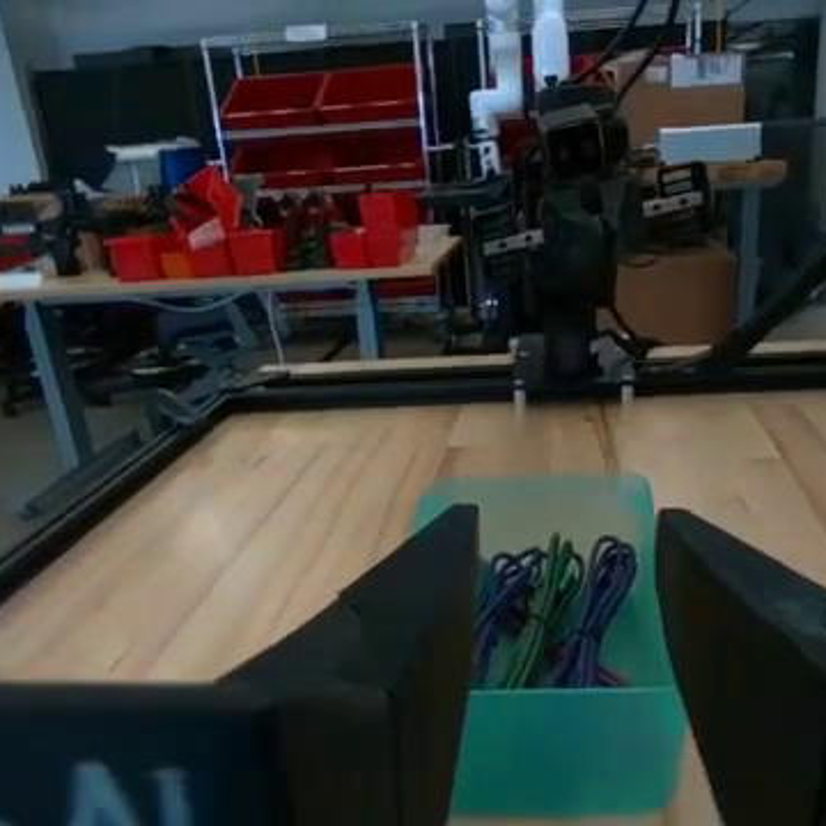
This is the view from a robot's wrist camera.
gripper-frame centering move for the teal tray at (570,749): 1 cm right, 15 cm down
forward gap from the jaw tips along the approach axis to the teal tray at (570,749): 12 cm
